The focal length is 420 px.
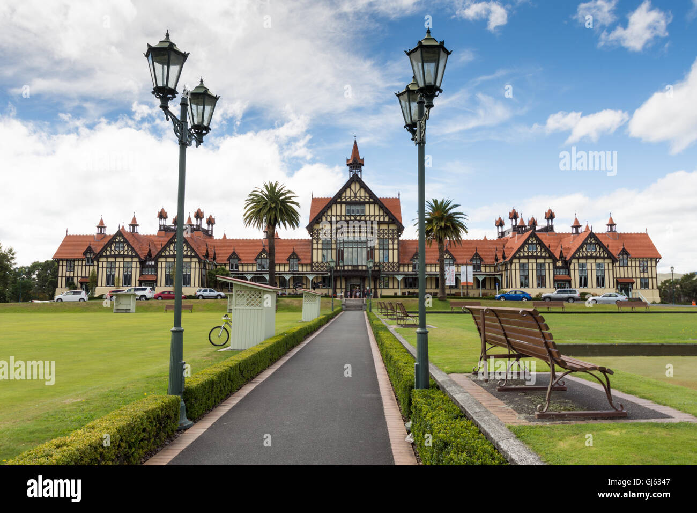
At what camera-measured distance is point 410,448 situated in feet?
17.2

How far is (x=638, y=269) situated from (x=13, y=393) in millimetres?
71212

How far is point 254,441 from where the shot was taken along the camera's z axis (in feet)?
17.5

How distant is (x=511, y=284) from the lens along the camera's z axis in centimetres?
5784

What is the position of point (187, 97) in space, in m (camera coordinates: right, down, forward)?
(-2.78, -2.76, 7.34)

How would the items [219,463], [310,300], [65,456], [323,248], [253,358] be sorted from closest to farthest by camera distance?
[65,456]
[219,463]
[253,358]
[310,300]
[323,248]

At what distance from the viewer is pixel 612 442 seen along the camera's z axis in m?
4.03

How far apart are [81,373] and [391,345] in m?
7.19

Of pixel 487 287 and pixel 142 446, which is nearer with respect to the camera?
pixel 142 446

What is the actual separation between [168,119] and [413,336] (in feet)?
34.3

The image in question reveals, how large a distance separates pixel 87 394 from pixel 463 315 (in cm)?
2779

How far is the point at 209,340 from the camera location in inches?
576

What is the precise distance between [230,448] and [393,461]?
1966mm

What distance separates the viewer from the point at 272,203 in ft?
148

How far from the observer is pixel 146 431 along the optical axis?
4871 millimetres

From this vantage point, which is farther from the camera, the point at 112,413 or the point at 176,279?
the point at 176,279

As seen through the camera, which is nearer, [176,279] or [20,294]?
[176,279]

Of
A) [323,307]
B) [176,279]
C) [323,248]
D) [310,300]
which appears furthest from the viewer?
[323,248]

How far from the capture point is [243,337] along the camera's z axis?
41.4 feet

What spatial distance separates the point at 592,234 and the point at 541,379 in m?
59.3

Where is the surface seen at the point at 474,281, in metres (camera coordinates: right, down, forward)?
(18.40, 3.65, 61.94)
